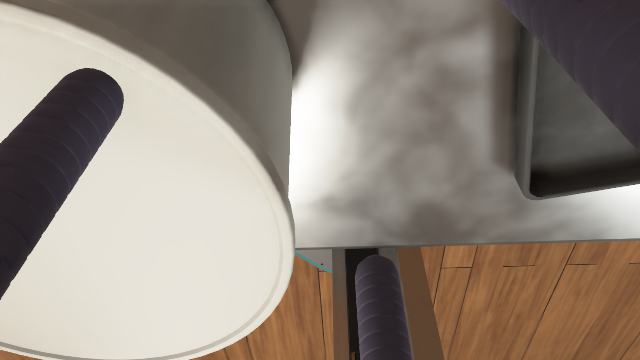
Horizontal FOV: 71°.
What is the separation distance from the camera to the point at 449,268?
6.271 ft

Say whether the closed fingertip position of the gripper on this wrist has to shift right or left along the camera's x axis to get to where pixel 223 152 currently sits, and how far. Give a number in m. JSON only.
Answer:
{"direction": "left", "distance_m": 0.039}

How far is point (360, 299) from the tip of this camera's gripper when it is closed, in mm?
64

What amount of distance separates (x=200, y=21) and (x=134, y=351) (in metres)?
0.19

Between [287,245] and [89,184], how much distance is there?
0.282 ft

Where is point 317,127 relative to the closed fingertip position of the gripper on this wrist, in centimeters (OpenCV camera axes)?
(-0.4, -2.6, 22.5)

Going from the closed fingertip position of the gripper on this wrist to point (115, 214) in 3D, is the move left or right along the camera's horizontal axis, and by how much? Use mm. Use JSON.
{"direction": "left", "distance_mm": 90}

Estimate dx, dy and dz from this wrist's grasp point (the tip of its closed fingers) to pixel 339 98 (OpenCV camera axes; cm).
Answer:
(1.3, -4.6, 20.7)

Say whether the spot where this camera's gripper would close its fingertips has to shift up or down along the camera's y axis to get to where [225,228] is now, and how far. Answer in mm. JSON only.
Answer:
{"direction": "down", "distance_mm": 38}

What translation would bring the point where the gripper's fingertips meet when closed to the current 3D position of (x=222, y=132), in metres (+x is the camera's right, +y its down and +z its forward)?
(-0.037, -0.001, 0.024)

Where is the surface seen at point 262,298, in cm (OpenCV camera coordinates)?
(-3.0, 6.1, 23.2)

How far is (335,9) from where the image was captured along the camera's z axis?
30.4 cm

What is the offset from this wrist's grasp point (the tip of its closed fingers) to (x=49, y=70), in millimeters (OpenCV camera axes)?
(-92, -20, 11)

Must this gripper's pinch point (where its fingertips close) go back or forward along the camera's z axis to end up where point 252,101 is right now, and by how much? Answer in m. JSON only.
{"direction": "forward", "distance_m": 0.060}

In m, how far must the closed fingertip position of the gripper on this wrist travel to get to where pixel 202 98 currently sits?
0.05

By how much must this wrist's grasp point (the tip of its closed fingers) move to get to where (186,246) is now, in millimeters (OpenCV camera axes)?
(-63, 47, 67)

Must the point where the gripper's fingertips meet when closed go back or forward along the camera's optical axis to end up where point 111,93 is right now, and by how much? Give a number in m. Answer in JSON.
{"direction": "back", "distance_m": 0.020}

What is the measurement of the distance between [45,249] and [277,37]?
0.18 m

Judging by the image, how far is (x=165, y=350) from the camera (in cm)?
26.6

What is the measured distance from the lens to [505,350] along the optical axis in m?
2.33
